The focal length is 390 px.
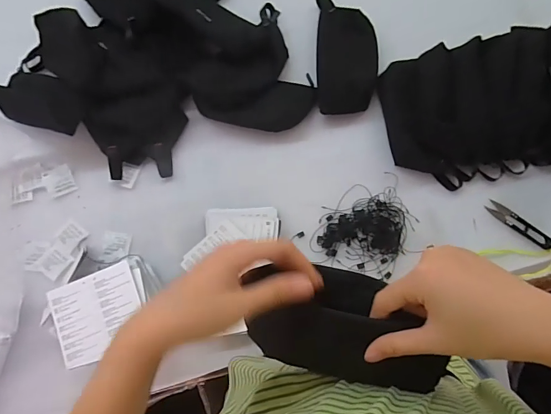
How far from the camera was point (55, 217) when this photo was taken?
0.598m

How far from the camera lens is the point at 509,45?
55.5cm

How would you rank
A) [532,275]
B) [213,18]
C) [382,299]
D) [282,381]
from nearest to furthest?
[382,299] < [282,381] < [532,275] < [213,18]

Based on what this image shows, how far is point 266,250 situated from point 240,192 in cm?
31.6

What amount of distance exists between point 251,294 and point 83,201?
1.367 feet

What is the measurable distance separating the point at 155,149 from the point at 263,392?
0.387 meters

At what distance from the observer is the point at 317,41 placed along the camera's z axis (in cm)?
63.2

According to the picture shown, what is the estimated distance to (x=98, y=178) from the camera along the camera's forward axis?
606mm

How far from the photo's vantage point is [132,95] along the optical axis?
55.8cm

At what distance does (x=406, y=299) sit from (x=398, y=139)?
0.373m

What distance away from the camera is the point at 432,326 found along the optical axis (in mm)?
264

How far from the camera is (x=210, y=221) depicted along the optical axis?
574 mm

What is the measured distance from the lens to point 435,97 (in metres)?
0.569

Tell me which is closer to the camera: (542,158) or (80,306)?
(80,306)

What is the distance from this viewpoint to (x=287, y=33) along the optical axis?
659mm

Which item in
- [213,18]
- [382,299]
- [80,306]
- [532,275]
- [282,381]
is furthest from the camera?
[213,18]

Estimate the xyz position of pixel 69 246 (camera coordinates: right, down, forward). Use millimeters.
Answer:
(-301, 58, 587)

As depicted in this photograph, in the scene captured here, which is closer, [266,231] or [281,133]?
[266,231]

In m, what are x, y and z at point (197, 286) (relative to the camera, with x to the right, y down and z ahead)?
(-0.057, 0.058, 0.288)

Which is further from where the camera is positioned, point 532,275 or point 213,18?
point 213,18

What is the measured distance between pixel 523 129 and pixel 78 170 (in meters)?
0.669

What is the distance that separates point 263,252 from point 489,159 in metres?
0.438

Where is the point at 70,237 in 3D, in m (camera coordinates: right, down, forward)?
(-0.301, 0.044, 0.590)
